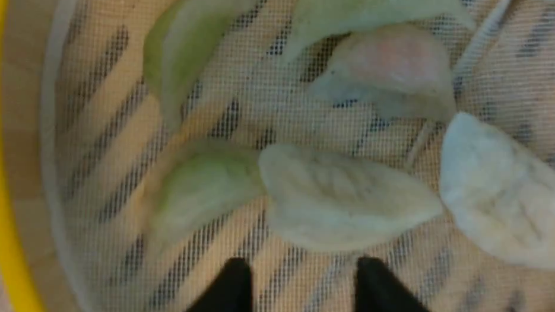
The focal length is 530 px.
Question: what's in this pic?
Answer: Several pale green, white and pinkish dumpling-like pieces sit on a mesh surface in a round-edged holder, with dark gripper tips at the bottom.

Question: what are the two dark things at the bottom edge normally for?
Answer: They look like gripper tips, used for grasping and picking things up.

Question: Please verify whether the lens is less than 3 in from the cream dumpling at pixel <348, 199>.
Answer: No

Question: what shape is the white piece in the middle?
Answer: Roughly a half-moon with a pointed end

